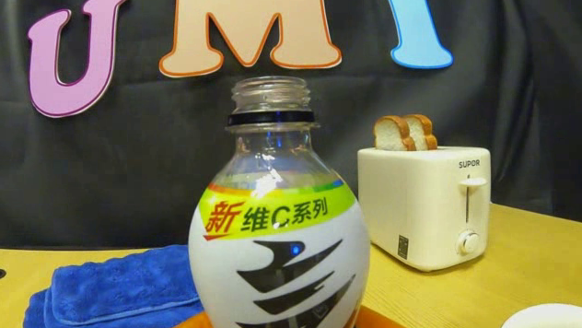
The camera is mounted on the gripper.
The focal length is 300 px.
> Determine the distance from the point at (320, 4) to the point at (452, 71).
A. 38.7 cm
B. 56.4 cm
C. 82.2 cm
A
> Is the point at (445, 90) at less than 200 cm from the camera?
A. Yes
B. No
A
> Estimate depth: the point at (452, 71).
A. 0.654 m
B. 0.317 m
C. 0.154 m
A
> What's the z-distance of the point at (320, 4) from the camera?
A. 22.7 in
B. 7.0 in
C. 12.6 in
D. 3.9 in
A
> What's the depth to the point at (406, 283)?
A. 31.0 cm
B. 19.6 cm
A
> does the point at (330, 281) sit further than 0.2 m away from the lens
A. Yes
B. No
B
